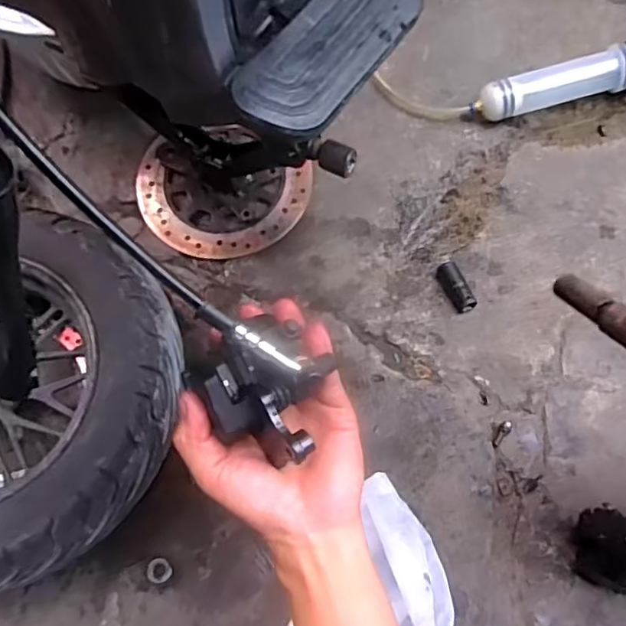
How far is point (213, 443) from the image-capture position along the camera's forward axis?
0.373m

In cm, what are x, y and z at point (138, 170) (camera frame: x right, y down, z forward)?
(-21.1, -17.1, 79.4)

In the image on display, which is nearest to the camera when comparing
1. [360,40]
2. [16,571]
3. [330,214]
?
[360,40]

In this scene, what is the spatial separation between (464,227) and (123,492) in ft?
1.600

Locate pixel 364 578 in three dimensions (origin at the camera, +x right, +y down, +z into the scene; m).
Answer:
(0.033, 0.168, 0.353)

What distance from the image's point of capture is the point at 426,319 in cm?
68.7

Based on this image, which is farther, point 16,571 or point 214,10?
point 16,571

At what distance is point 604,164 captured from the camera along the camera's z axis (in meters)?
0.744

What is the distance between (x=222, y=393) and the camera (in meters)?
0.353

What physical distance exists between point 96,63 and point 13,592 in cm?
50.1

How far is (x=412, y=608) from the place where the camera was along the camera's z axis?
0.503 metres

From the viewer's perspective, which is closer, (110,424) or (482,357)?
(110,424)

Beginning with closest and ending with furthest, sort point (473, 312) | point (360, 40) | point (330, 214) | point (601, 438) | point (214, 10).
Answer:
point (214, 10), point (360, 40), point (601, 438), point (473, 312), point (330, 214)

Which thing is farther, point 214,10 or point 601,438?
point 601,438

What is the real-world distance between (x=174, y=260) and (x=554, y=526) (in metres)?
0.529

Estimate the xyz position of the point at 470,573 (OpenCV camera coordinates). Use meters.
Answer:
(0.160, 0.266, 0.561)

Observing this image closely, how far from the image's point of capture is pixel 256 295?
2.368 feet

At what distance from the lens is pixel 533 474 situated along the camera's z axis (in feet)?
1.971

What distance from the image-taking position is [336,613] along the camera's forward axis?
0.343 meters

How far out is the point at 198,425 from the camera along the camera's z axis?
0.366 metres

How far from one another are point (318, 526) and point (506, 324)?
1.316 ft

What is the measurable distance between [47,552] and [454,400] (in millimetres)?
429

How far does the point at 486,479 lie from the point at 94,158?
623 mm
